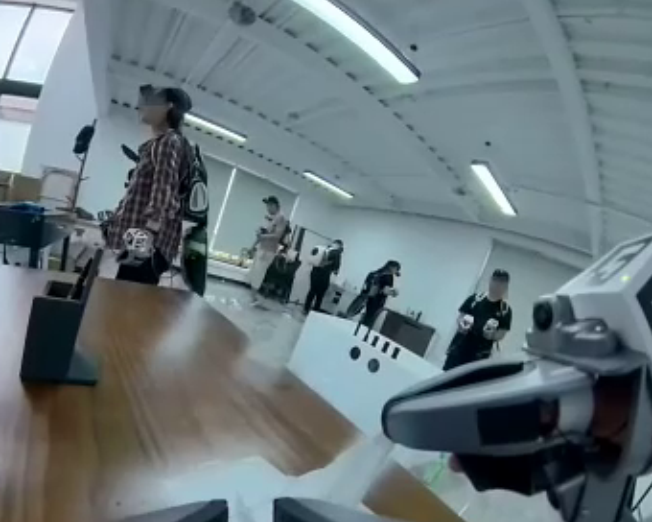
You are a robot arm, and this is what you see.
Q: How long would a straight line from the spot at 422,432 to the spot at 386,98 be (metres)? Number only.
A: 3.50
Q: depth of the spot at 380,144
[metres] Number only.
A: 4.08
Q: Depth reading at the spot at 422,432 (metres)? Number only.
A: 0.14
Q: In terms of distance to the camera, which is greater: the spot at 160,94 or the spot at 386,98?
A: spot at 386,98
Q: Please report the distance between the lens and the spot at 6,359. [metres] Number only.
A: 0.19
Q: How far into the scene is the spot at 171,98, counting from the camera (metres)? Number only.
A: 1.35
